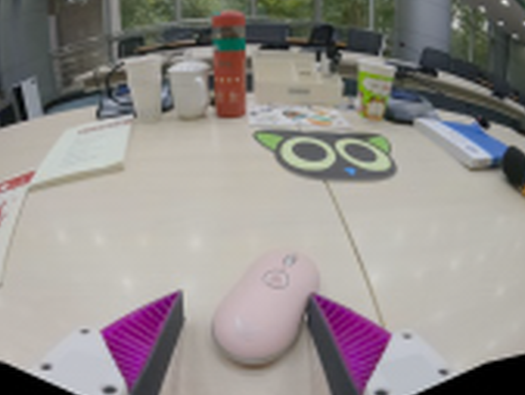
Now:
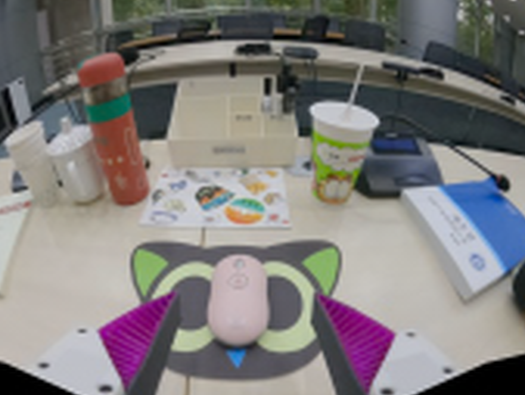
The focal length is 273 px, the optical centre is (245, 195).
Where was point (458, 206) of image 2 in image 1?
[453, 129]
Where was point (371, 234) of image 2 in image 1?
[401, 135]
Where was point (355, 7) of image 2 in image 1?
[352, 19]
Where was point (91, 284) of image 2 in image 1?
[226, 149]
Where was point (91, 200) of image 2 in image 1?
[196, 116]
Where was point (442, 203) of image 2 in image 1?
[441, 126]
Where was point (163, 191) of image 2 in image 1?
[256, 112]
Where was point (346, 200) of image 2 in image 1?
[381, 118]
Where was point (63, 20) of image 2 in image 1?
[73, 25]
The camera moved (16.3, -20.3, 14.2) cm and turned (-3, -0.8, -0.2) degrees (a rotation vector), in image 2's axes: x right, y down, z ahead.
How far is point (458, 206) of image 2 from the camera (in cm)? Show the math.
In image 1: (453, 129)
Lens distortion: too large to triangulate
Estimated depth ~ 34.0 cm
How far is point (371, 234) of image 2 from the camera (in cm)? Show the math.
In image 1: (401, 135)
Lens distortion: too large to triangulate
Estimated depth ~ 34.0 cm
